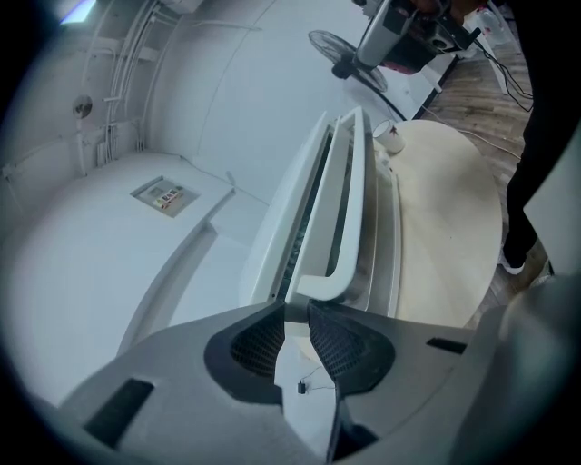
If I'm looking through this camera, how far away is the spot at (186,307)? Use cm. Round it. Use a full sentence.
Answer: Relative to the camera, the spot at (186,307) sits at a depth of 66 centimeters.
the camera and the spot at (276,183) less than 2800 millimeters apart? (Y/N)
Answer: Y
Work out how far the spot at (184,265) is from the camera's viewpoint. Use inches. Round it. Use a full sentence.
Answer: The spot at (184,265) sits 32 inches from the camera.
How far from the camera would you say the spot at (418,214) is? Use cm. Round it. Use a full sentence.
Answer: The range from the camera to the spot at (418,214) is 25 centimeters.
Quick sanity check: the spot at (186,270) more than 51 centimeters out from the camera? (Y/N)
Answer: Y
